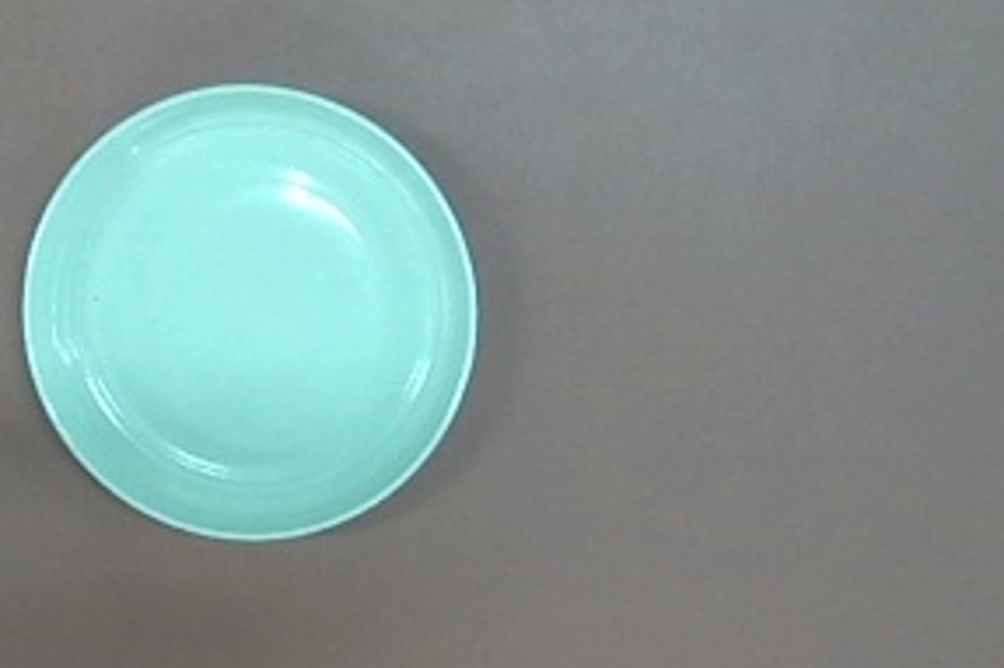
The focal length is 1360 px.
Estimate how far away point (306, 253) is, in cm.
60.4
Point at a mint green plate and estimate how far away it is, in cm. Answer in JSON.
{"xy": [246, 271], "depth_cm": 60.8}
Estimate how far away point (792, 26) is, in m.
0.579
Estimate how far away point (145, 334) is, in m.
0.615
